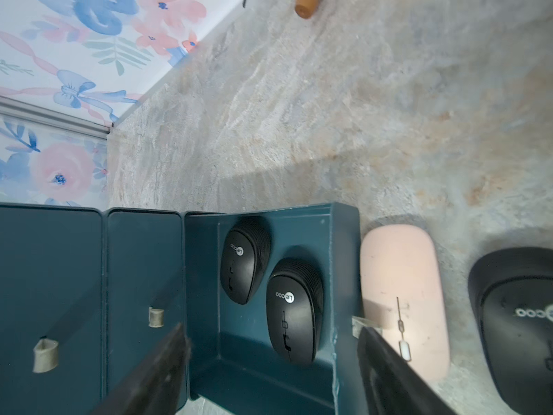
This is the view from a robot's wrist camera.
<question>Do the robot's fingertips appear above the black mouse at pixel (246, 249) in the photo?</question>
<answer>no</answer>
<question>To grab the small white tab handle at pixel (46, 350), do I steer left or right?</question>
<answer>left</answer>
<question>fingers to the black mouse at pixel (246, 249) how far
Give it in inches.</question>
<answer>6.9</answer>
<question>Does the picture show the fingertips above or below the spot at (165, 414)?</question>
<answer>above</answer>
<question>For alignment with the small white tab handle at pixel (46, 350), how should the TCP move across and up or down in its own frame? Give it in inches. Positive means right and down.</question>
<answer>[-6.1, 2.4]</answer>
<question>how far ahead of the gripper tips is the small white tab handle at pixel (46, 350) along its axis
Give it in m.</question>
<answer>0.035</answer>
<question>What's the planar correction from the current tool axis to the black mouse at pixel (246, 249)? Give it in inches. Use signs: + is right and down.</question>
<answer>[-1.4, 2.8]</answer>
